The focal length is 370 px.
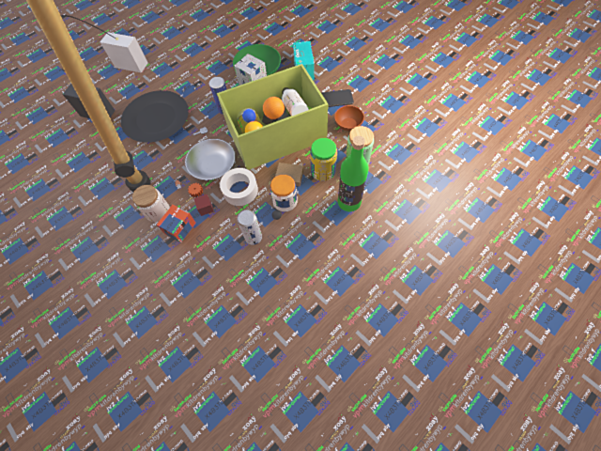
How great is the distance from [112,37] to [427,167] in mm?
1273

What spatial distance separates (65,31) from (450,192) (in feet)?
3.58

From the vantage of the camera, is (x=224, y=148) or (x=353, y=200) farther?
(x=224, y=148)

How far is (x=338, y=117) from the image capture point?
1308mm

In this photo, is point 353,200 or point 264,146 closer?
point 353,200

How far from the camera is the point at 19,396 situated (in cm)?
95.8

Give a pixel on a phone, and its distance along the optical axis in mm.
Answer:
(338, 98), 1362 mm

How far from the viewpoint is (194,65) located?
148.5cm

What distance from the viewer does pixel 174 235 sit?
3.565 feet

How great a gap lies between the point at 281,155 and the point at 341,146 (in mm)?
213

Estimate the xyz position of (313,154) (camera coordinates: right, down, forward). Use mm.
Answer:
(39, -216, 1114)

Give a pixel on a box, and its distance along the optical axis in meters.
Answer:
(176, 223), 1.090 meters

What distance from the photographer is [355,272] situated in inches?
42.11

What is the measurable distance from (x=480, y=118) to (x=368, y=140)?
0.49 m

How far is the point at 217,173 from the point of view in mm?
1240

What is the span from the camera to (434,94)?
1.36 m

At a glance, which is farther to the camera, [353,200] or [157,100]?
[157,100]

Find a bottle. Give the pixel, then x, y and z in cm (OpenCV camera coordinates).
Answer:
[353,177], at (14.3, -13.1, 98.8)

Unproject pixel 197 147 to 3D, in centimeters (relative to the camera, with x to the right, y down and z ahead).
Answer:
(-35.6, -27.1, 126.5)

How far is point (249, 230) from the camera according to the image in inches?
40.43
